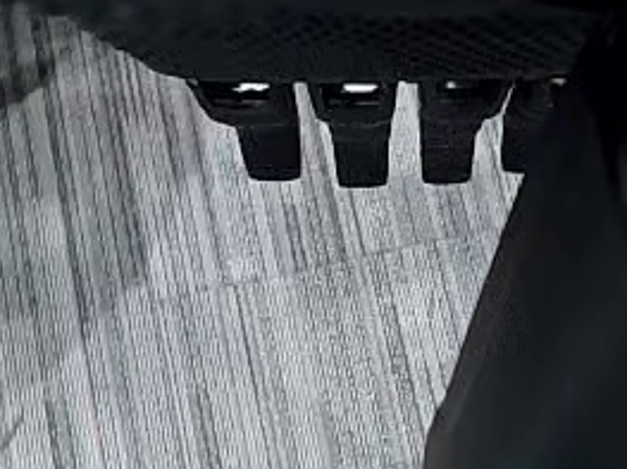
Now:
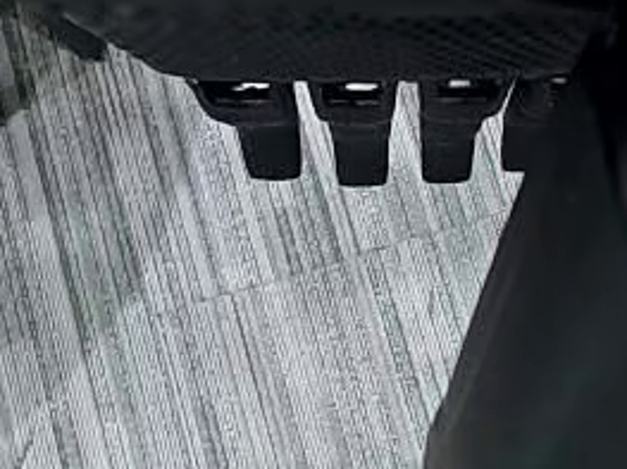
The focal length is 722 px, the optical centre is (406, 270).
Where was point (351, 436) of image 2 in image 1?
[343, 434]
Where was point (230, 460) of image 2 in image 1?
[221, 450]
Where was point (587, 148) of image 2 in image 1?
on the gripper
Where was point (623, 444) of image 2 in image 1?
on the gripper
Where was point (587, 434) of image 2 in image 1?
on the gripper
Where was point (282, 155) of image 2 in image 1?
on the gripper
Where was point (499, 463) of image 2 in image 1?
on the gripper
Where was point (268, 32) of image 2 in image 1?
on the gripper
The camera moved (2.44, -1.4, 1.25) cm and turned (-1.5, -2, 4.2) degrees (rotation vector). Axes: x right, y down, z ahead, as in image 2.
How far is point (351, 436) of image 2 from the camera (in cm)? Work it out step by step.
Same point in image 1: (343, 434)
Lens distortion: small
Without the rotation = (343, 434) rotated by (1.5, 2, -4.2) degrees = (380, 417)
Parallax in x = 380 - 351 = 29 px
Pixels from centre = 380 - 406 = -26 px
Depth = (focal length * move right - pixels from centre * move ahead) / parallax = (722 * 2.44 - (-26) * 1.25) / 29 = (1761.68 - (-32.5)) / 29 = 1794.18 / 29 = 61.9 cm
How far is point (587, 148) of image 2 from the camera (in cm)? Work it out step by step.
Same point in image 1: it moves with the camera, so can't triangulate
Depth by eye: about 5.3 cm
